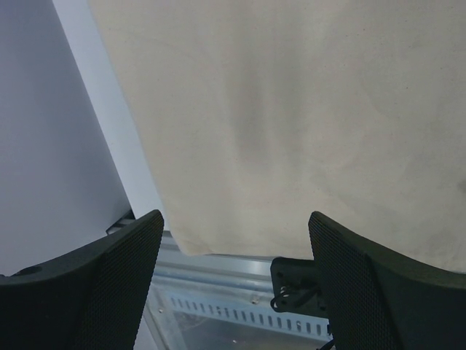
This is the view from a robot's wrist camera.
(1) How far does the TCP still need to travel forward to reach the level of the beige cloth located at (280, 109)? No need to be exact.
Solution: 9 centimetres
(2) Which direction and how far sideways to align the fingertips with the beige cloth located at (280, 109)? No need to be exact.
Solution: right: 3 centimetres
